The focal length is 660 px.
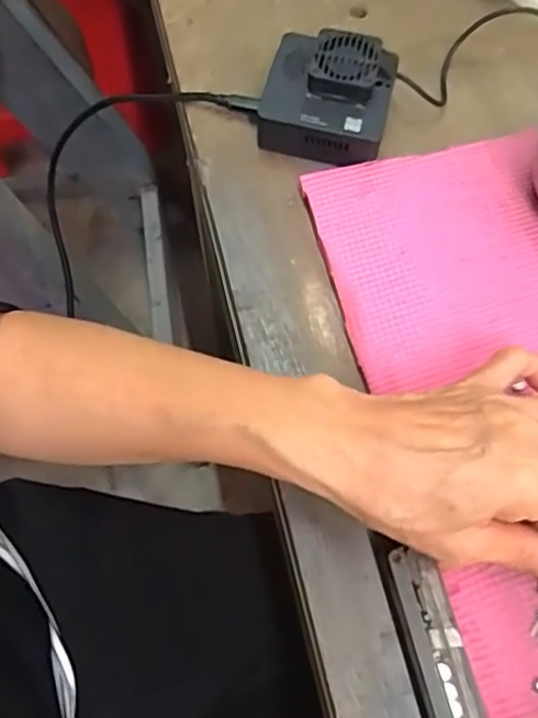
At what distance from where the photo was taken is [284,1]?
1.473 ft

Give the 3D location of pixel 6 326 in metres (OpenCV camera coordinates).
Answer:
(-0.129, -0.017, 0.321)

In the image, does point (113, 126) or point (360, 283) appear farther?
point (113, 126)

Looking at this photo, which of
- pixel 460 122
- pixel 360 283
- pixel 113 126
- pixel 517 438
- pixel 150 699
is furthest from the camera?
pixel 113 126

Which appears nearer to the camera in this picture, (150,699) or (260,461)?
(260,461)

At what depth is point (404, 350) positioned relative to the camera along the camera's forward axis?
365mm

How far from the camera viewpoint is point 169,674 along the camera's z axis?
555 mm

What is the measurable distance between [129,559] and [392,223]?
36.2 centimetres

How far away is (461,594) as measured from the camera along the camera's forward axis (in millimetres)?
327

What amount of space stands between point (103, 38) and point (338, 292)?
101.8cm

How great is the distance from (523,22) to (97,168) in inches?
26.24

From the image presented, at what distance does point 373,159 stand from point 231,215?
9.5 cm

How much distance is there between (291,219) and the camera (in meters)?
0.398

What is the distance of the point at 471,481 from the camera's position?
0.271 metres

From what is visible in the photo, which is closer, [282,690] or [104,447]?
[104,447]

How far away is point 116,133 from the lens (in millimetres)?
880

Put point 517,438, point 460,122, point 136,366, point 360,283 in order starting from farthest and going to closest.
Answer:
point 460,122
point 360,283
point 136,366
point 517,438

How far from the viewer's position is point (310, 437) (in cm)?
28.5

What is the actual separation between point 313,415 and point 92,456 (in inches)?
4.73

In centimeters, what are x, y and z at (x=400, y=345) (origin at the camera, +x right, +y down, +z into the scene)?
(7.3, -0.9, 36.6)

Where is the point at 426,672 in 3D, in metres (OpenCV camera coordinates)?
(0.068, 0.135, 0.301)

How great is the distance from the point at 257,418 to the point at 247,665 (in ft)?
1.141

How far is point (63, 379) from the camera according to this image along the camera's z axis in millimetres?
309
